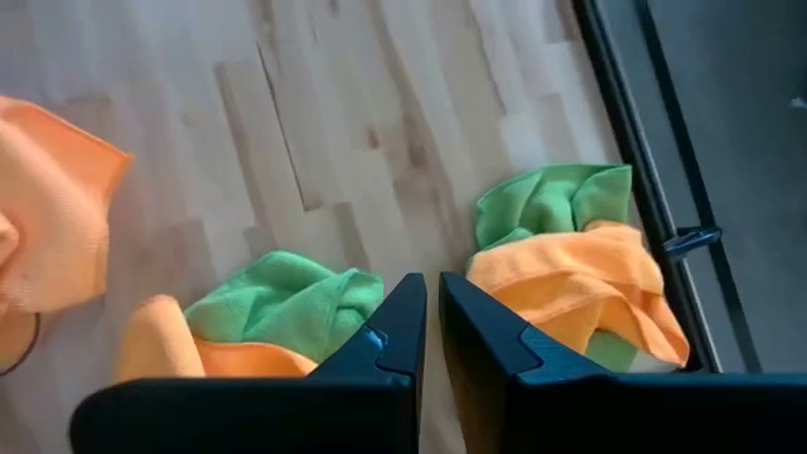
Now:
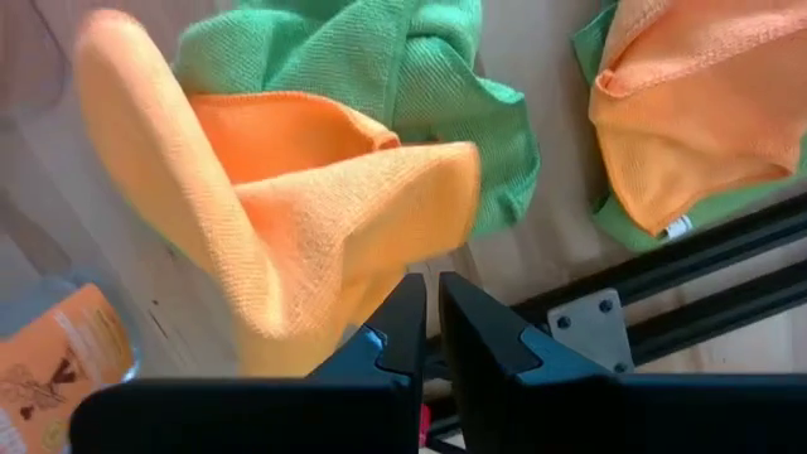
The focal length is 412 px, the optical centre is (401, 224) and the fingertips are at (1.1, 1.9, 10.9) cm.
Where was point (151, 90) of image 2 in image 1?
[173, 331]
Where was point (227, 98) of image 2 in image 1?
[218, 344]
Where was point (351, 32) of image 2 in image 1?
[302, 306]
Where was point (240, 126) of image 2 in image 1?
[223, 363]
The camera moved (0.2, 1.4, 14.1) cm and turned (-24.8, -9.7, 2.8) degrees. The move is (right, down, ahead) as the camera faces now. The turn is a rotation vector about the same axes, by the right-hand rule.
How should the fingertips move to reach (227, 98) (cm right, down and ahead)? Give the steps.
In image 1: (218, 344)
Lens distortion: small
Without the rotation = (218, 344) rotated by (24.8, 9.7, -2.8) degrees = (303, 167)
Disparity in x = 303 - 227 = 76 px
Pixels from centre = 303 - 401 = -98 px
Depth = (focal length × move right - pixels from centre × move ahead) / disparity = (412 × 0.2 - (-98) × 14.1) / 76 = (82.4 - (-1381.8)) / 76 = 1464.2 / 76 = 19.3 cm
Right of the camera = (x - centre x) × depth / focal length = (227 - 401) × 19.3 / 412 = -8.2 cm
Down from the camera = (y - centre y) × depth / focal length = (98 - 224) × 19.3 / 412 = -5.9 cm
From the fingertips = (right, down, depth) - fingertips = (-8.2, -5.9, 19.3) - (1.1, 1.9, 10.9) = (-9.3, -7.8, 8.4) cm
Between the fingers? no
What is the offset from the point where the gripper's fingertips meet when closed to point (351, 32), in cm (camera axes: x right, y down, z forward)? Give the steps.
In image 1: (302, 306)
Lens distortion: small
Without the rotation = (302, 306) rotated by (24.8, 9.7, -2.8) degrees = (374, 128)
Disparity in y = 128 - 32 = 96 px
Pixels from centre = 128 - 224 = -96 px
Depth = (focal length × move down - pixels from centre × move ahead) / disparity = (412 × 1.4 - (-96) × 14.1) / 96 = (576.8 - (-1353.6)) / 96 = 1930.4 / 96 = 20.1 cm
Right of the camera = (x - centre x) × depth / focal length = (351 - 401) × 20.1 / 412 = -2.4 cm
Down from the camera = (y - centre y) × depth / focal length = (32 - 224) × 20.1 / 412 = -9.4 cm
From the fingertips = (right, down, depth) - fingertips = (-2.4, -9.4, 20.1) - (1.1, 1.9, 10.9) = (-3.5, -11.3, 9.2) cm
Between the fingers? no
